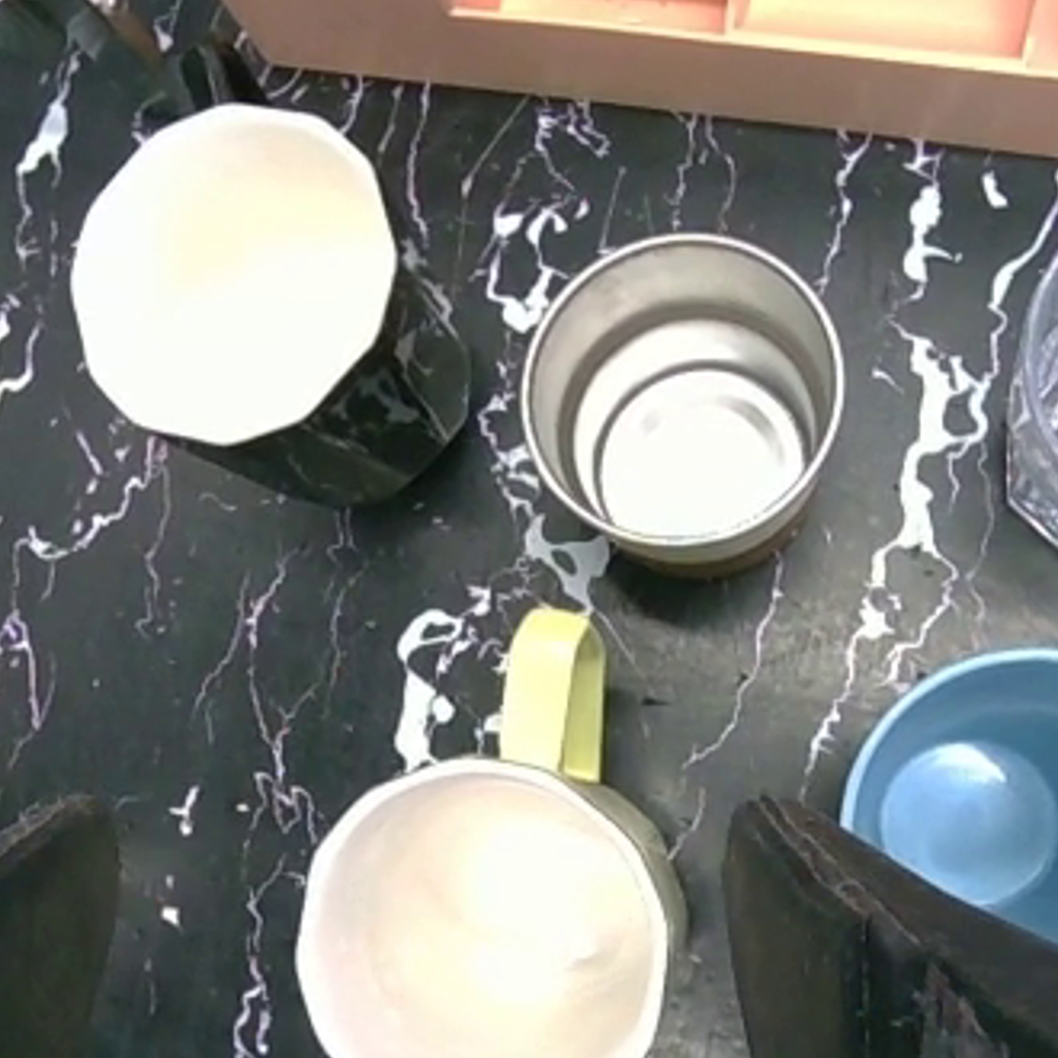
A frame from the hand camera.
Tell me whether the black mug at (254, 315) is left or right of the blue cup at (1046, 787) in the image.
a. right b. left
b
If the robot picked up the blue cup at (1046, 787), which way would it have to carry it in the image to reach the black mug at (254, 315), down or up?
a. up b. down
a
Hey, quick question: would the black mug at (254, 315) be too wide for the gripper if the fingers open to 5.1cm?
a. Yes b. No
a
